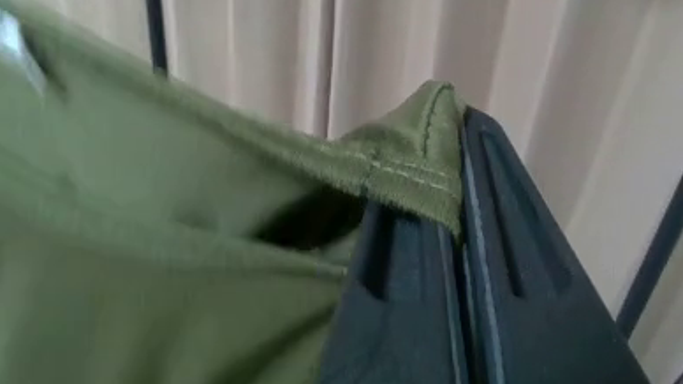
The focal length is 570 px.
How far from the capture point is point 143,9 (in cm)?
112.2

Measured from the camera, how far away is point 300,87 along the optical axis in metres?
1.01

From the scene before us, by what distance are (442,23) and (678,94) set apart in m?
0.34

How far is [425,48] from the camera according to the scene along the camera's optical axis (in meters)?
0.87

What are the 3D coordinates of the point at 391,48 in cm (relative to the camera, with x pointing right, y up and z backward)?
(8.1, 22.5, -88.1)

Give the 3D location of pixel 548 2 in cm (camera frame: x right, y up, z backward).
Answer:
(27.8, 25.3, -72.5)

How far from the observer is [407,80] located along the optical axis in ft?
2.97

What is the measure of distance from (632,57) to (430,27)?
29.3cm

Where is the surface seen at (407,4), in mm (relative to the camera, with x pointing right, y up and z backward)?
(101, 282, -837)

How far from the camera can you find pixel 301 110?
3.434 feet

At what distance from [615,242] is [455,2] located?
1.475 feet

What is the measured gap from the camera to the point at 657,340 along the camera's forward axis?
0.94 m

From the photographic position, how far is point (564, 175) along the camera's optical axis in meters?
0.85

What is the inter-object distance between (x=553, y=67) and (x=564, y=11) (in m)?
0.08

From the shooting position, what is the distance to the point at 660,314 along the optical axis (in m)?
0.90

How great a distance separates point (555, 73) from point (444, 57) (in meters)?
0.17

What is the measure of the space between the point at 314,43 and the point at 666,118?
550mm

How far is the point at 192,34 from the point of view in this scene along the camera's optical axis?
42.37 inches
